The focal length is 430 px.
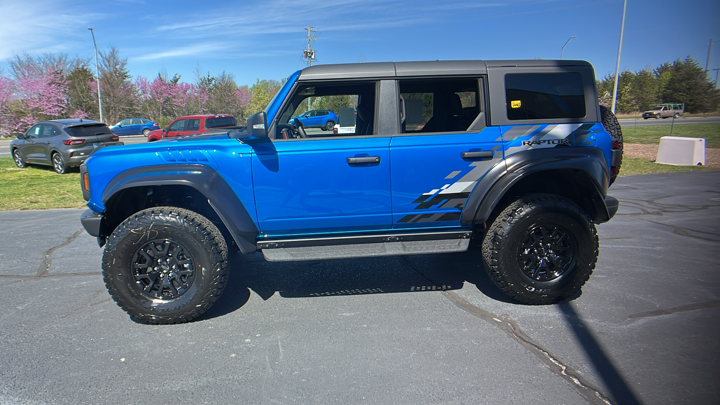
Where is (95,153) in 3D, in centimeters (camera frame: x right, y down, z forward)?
(-219, -41, 355)

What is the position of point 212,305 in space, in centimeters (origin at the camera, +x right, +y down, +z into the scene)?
(-123, 86, 356)

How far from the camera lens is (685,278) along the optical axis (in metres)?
4.20

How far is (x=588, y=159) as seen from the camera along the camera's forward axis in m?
3.57

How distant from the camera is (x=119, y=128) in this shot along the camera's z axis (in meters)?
30.8

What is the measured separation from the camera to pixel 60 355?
3.04 m

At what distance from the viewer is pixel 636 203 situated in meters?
7.49

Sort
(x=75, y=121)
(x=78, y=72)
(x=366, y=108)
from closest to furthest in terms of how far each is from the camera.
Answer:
(x=366, y=108), (x=75, y=121), (x=78, y=72)

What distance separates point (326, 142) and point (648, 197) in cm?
719

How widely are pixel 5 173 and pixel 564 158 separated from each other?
15.2m

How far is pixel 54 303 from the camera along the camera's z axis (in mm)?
3916

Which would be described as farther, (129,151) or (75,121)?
(75,121)

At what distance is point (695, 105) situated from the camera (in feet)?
138

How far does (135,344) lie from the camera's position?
10.5 feet

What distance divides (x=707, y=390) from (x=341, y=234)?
2.62 m

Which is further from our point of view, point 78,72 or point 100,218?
point 78,72

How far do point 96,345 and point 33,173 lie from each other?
12.6 metres

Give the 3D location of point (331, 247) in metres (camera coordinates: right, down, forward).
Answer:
(-0.24, 0.38, 3.61)

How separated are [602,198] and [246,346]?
3166 mm

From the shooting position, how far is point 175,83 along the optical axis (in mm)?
44938

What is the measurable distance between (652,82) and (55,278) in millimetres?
58578

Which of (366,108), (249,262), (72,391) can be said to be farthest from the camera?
(249,262)

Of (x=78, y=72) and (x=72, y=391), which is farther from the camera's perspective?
(x=78, y=72)
